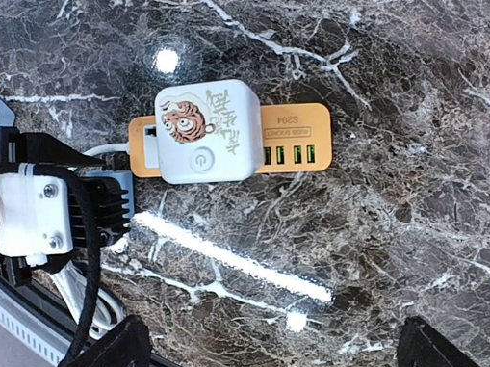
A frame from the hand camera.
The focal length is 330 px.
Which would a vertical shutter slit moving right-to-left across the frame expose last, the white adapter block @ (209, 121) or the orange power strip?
the white adapter block
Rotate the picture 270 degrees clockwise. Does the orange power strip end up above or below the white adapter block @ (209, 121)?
above
